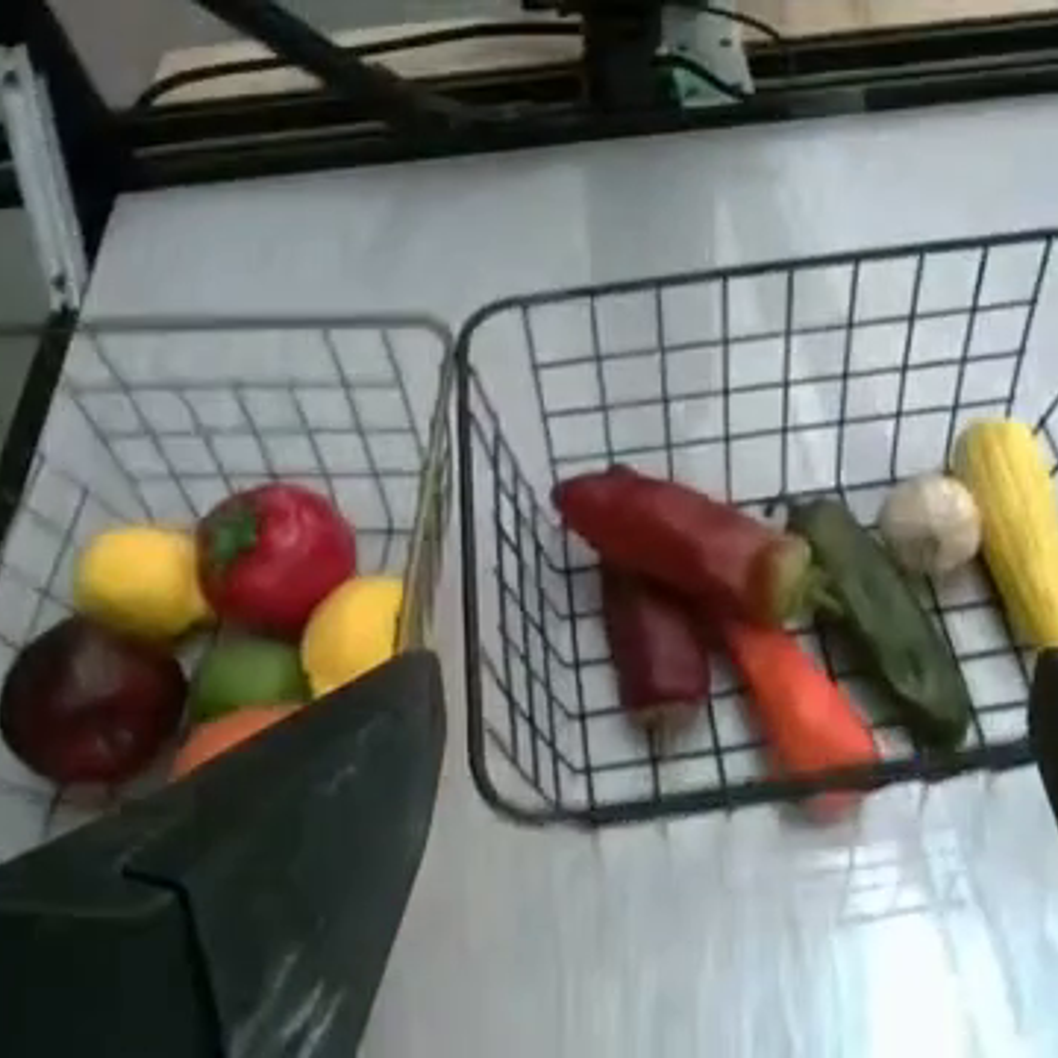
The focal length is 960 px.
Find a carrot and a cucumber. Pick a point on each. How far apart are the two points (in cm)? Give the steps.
Carrot: at (800, 700), depth ≈ 38.8 cm
Cucumber: at (880, 621), depth ≈ 41.2 cm
Difference in the image plane ≈ 4.8 cm
Depth difference = 41.2 − 38.8 = 2.4 cm
Distance = √(difference in the image plane² + depth difference²) = √(4.8² + 2.4²) = 5.4 cm
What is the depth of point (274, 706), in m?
0.40
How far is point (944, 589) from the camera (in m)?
0.45
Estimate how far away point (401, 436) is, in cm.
52.3
